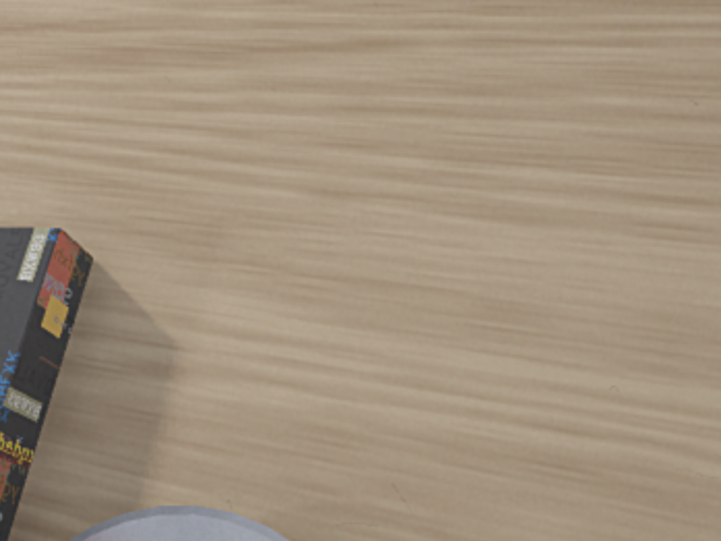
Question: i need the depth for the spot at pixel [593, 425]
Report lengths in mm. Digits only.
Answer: 277

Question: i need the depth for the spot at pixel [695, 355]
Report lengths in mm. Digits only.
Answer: 280

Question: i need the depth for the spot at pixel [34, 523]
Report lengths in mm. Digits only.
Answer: 304

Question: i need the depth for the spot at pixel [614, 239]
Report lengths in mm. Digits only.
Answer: 305

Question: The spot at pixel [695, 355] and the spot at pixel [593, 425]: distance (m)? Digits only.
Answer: 0.042

